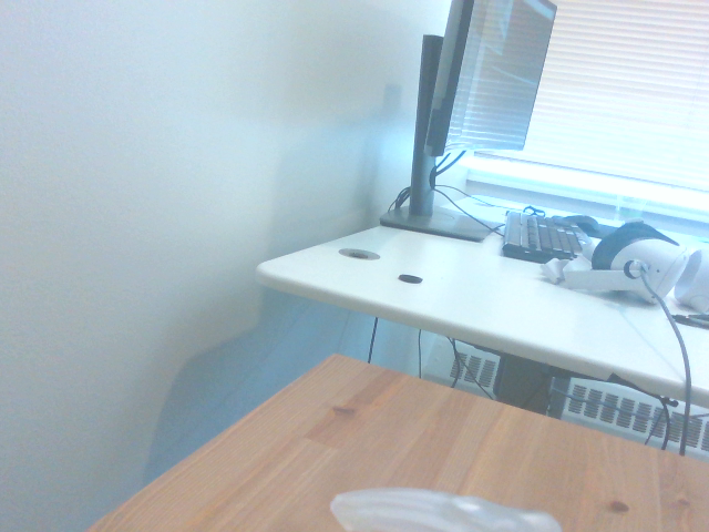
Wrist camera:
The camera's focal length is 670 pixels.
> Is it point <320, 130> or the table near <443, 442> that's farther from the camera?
Point <320, 130>
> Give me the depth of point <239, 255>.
Around 106.8 cm
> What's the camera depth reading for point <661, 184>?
Around 201.0 cm
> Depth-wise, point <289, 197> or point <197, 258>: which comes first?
Point <197, 258>
